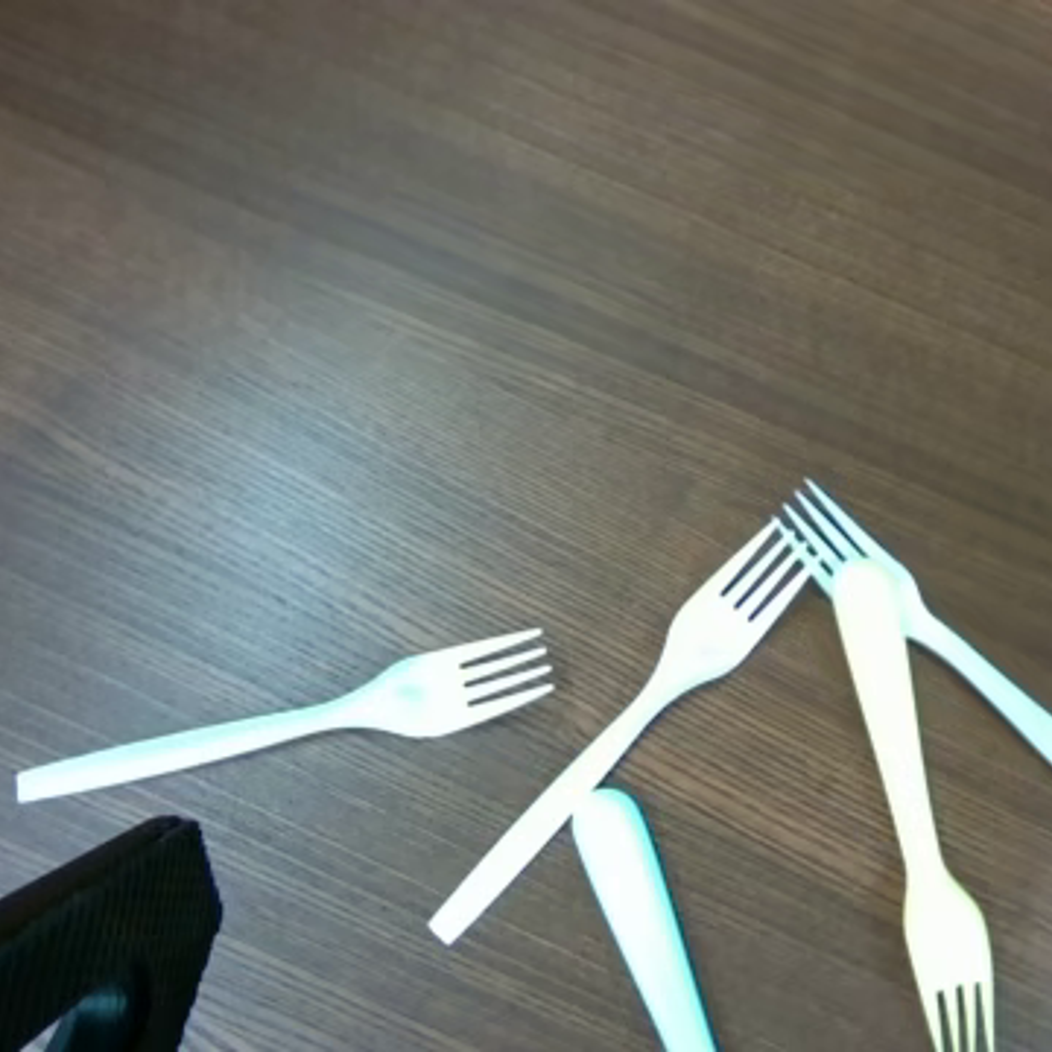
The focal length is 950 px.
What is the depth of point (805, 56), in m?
0.400
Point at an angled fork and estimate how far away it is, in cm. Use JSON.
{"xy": [436, 696], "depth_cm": 30.8}
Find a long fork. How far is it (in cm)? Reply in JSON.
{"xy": [734, 609], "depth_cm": 32.7}
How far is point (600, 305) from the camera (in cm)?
35.8
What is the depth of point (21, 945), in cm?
6.8
